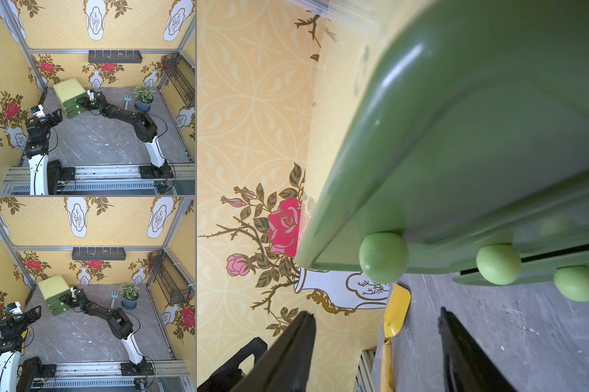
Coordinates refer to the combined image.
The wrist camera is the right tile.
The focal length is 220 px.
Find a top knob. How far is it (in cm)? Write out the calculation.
Location: (384, 257)
Endpoints: (358, 258), (408, 258)
Apparent size = 408 - 358 = 50 px
Real size ~ 2.3 cm
Depth = focal length * real size / apparent size = 220 * 2.3 / 50 = 10.1 cm
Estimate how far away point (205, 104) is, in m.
0.43
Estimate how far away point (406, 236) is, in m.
0.11
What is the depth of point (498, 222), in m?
0.09
